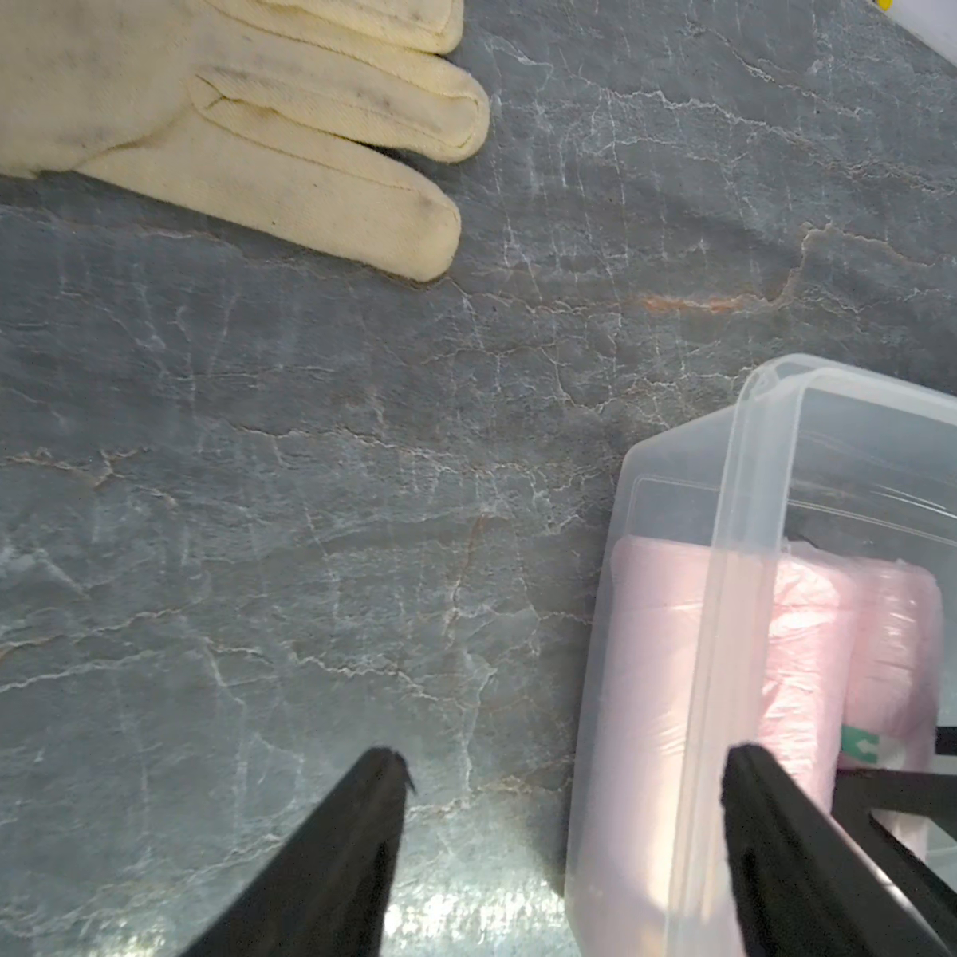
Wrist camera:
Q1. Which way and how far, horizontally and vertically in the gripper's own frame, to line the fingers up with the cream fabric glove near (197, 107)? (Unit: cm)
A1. left by 10.4 centimetres and up by 10.7 centimetres

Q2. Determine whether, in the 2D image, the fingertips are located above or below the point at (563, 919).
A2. above

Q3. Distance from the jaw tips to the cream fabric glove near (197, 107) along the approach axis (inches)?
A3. 4.8 inches

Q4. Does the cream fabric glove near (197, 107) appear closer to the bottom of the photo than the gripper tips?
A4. no

